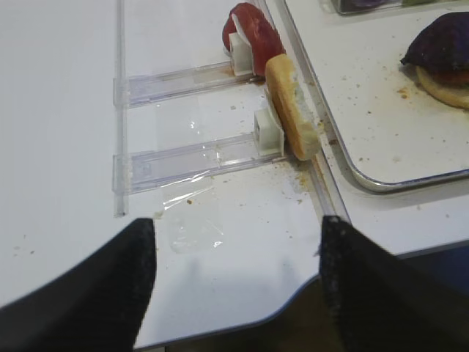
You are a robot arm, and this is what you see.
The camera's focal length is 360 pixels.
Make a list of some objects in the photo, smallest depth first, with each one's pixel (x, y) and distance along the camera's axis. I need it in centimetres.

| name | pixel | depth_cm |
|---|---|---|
| bread slice | [287, 96] | 25.1 |
| white plastic block | [269, 135] | 29.8 |
| dark purple cabbage leaf | [442, 45] | 31.7 |
| red sausage | [456, 77] | 31.8 |
| white tray | [392, 135] | 32.5 |
| bread slice | [453, 96] | 32.8 |
| red sausage | [265, 42] | 33.9 |
| white plastic block | [241, 51] | 35.1 |

